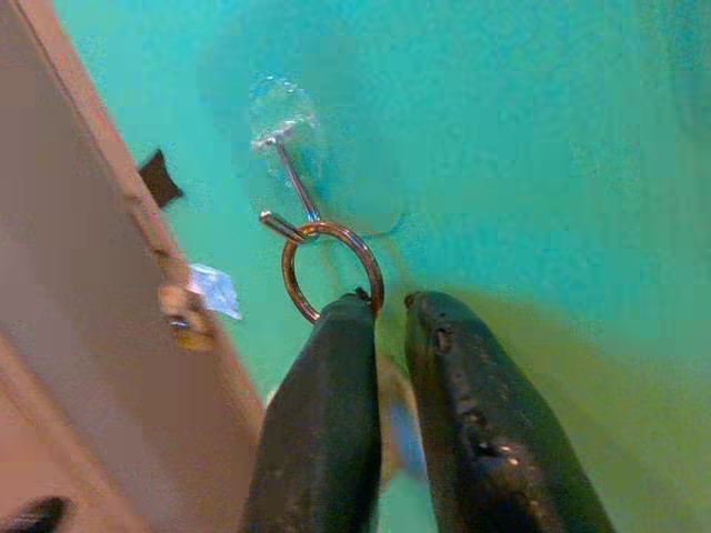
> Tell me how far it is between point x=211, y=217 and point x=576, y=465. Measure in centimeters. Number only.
12.4
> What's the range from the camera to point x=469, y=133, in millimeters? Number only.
80
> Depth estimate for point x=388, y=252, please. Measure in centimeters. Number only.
10.5
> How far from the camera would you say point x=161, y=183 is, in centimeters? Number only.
16.2
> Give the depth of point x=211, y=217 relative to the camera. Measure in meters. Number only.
0.148
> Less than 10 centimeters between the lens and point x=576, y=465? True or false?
true
